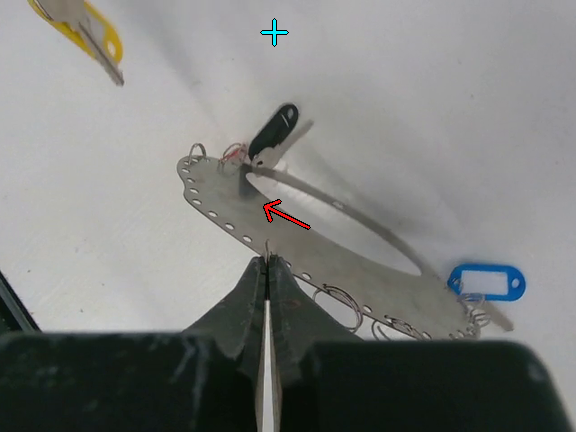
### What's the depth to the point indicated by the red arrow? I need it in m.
0.270 meters, roughly.

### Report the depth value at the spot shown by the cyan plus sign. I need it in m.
0.277 meters or so.

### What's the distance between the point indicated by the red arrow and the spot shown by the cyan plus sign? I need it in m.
0.124 meters

